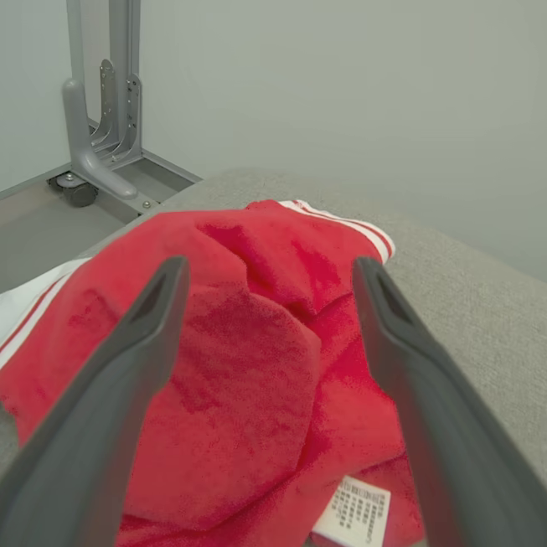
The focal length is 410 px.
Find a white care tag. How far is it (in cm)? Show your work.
Location: (350, 523)
Opposite edges: (330, 501), (385, 528)
Size in pixels = √((385 − 330)² + (528 − 501)²) = 61 px
Physical size ≈ 2.3 cm
Depth = focal length × physical size / size in pixels = 410 × 2.3 / 61 = 15.5 cm
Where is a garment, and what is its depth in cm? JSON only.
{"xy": [272, 414], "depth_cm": 14.8}
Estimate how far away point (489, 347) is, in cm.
25.6
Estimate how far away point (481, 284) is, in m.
0.30
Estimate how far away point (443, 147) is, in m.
0.55
